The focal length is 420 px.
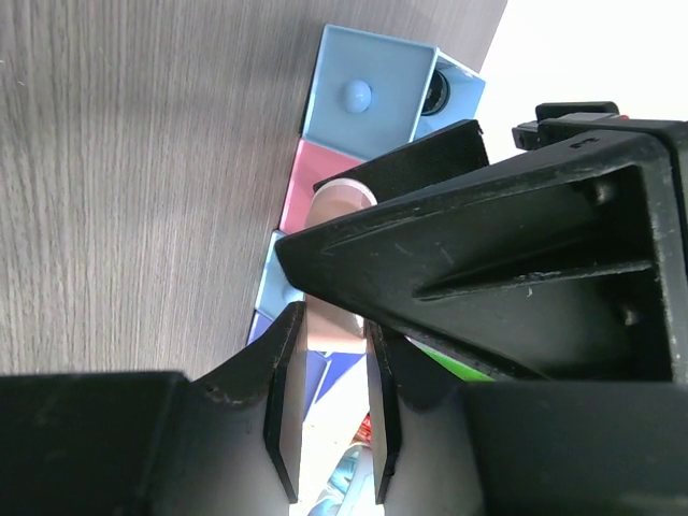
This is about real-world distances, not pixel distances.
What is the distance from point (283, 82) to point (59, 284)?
16.2 centimetres

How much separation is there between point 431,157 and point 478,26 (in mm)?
405

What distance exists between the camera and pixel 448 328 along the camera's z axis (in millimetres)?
103

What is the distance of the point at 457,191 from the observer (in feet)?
0.290

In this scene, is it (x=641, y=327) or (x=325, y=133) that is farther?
(x=325, y=133)

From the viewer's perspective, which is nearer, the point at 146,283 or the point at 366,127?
the point at 146,283

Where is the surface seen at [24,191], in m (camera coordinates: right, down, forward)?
(-0.122, -0.025, 0.158)

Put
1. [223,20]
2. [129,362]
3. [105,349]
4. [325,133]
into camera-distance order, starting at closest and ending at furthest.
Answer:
[223,20]
[105,349]
[129,362]
[325,133]

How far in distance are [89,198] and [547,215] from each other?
181 millimetres

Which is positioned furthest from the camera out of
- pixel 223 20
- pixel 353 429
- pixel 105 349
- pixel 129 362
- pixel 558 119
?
pixel 353 429

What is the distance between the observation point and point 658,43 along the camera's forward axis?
49.8 centimetres

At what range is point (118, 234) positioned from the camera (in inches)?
8.00

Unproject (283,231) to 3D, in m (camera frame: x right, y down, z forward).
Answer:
(-0.048, -0.020, 0.325)

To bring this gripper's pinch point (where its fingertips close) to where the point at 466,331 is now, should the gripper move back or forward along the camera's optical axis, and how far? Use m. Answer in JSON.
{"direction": "back", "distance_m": 0.046}

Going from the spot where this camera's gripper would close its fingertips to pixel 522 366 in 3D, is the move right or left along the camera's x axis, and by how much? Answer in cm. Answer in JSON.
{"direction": "right", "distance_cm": 4.7}

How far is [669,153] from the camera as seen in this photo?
7.2cm

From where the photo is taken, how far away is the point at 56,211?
0.172 meters

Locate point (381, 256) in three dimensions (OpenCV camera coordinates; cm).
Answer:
(0.8, 0.0, 9.9)

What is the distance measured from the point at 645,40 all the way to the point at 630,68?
1.24 inches

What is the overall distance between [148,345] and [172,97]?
0.152 m

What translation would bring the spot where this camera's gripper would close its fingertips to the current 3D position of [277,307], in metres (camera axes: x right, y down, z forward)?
(-0.052, 0.023, 0.190)

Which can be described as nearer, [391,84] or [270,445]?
[270,445]

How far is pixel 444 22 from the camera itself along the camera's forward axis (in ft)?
1.348

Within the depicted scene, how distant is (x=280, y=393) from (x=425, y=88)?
8.26 inches

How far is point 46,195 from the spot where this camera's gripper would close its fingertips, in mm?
125

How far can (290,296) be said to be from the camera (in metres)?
0.312

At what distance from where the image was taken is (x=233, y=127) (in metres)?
0.236
